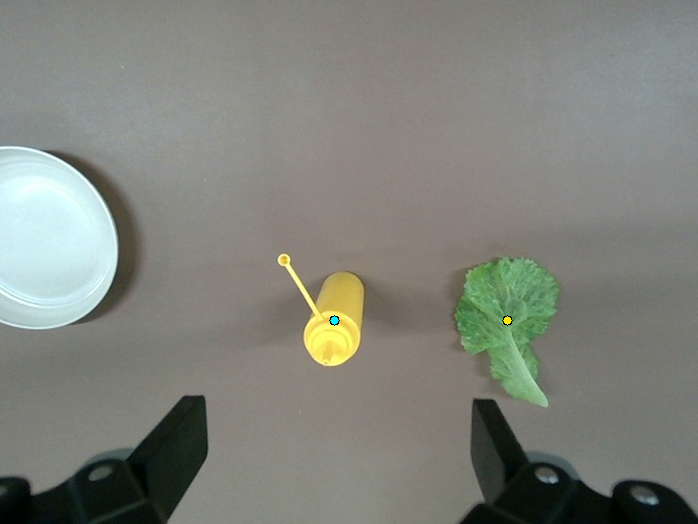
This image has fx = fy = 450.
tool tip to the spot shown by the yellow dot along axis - 0.33 m
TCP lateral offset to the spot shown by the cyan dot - left 0.02 m
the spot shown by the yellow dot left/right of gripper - right
